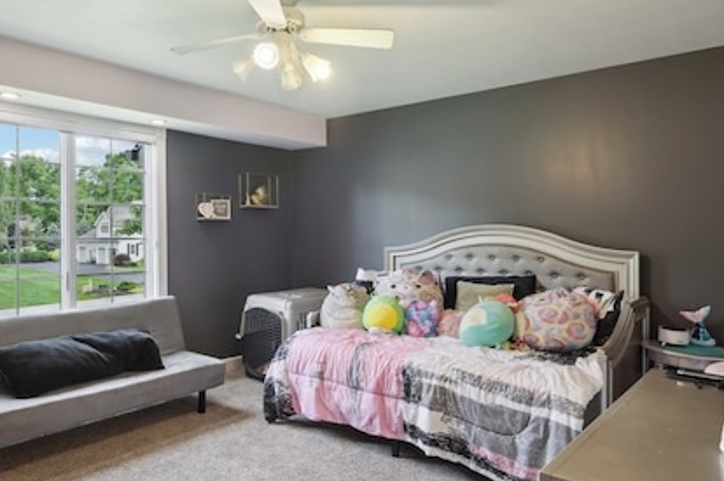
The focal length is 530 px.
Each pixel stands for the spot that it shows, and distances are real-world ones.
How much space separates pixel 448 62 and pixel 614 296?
5.92 ft

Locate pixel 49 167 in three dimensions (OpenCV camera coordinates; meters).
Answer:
(-2.30, -0.54, 3.63)

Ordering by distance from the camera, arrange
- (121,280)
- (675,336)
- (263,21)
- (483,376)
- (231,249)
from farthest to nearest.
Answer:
(231,249)
(121,280)
(675,336)
(483,376)
(263,21)

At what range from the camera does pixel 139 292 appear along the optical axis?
4.23m

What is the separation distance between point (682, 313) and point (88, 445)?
3699 millimetres

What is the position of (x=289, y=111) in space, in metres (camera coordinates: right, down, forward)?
(-0.69, -1.19, 4.84)

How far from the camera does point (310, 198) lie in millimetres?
5389

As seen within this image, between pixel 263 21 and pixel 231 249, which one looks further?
pixel 231 249

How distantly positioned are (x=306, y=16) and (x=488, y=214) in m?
2.28

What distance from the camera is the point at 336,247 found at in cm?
520

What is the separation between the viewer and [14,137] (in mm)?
3415

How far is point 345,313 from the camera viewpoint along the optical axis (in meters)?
3.79

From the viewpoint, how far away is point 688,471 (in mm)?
1172

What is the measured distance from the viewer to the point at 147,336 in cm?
353

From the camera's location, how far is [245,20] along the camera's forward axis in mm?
2717

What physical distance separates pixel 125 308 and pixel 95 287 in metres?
0.43

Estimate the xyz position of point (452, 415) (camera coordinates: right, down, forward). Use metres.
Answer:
(0.46, 0.93, 2.88)

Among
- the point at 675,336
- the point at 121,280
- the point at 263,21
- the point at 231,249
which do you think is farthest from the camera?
the point at 231,249

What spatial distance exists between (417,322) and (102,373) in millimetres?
2082

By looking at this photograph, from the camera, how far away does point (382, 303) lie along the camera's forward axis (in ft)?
12.1

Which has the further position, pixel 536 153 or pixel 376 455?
pixel 536 153

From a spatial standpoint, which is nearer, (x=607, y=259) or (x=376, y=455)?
(x=376, y=455)

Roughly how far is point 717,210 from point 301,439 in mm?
2913
